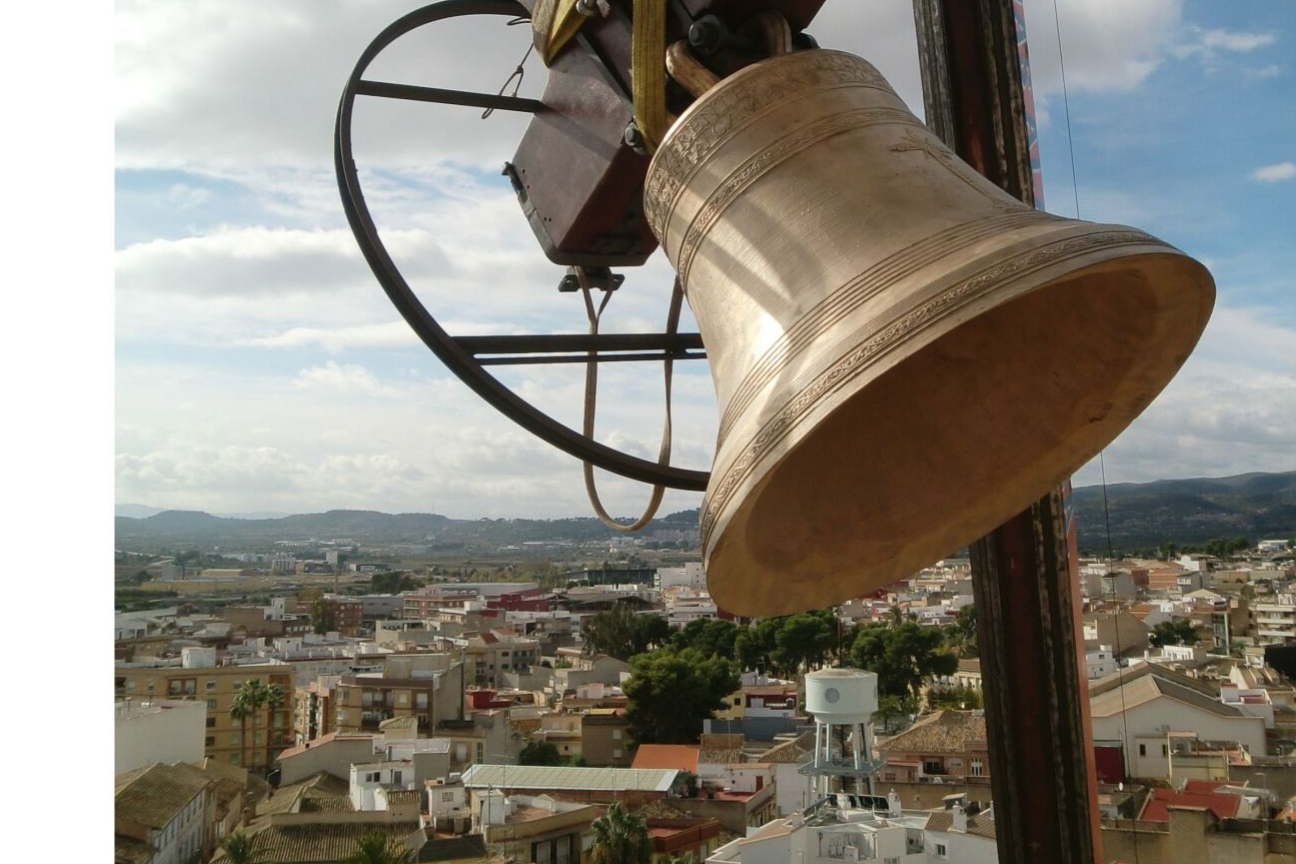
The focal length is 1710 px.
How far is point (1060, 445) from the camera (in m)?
3.167
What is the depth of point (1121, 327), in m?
3.078
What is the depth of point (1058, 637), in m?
4.018
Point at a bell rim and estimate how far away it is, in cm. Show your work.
Position in the image: (911, 350)
Edge pixels: (704, 550), (1199, 261)
Size in pixels = √((1199 − 704)² + (550 − 261)²) = 573 px
Physical size ≈ 91.3 cm
Distance = focal length × physical size / size in pixels = 1710 × 91.3 / 573 = 272.5 cm
